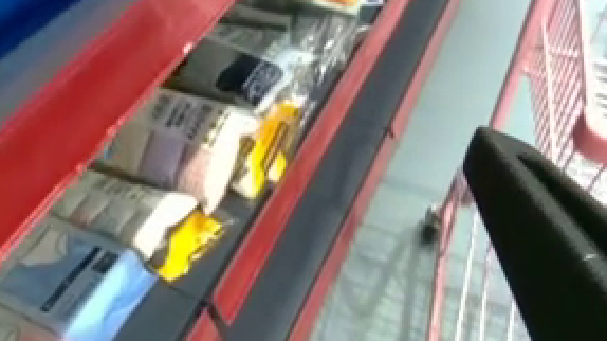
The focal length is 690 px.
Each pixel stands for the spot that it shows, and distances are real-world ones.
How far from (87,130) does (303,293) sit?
3.086 feet

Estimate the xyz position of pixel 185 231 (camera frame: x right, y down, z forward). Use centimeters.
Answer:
(-12.6, 6.6, 74.0)

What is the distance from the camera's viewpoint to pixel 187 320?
0.68 meters

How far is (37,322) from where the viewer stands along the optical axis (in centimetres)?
59.6

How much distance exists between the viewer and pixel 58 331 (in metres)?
0.59

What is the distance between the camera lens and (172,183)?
762mm

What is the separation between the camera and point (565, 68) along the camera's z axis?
0.80m

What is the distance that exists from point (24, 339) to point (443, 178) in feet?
3.85

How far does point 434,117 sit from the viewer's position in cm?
175.5

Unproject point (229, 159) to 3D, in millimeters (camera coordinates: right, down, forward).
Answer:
(-83, -12, 782)

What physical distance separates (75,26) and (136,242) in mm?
426

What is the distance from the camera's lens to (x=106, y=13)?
30.1 centimetres

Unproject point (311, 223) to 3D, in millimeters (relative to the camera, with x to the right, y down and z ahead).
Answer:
(12, 96, 1298)

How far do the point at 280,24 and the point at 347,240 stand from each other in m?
0.48

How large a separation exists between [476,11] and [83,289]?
171.7cm

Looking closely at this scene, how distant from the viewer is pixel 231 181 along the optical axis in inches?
31.57

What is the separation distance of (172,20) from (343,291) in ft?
3.54

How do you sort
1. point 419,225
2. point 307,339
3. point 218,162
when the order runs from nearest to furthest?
point 218,162 < point 307,339 < point 419,225

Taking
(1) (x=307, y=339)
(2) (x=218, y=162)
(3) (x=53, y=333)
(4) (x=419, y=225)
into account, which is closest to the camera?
(3) (x=53, y=333)

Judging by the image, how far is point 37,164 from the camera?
25.5 cm

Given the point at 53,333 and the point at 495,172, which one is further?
the point at 53,333

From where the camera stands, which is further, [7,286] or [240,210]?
[240,210]

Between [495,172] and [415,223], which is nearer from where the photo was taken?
[495,172]
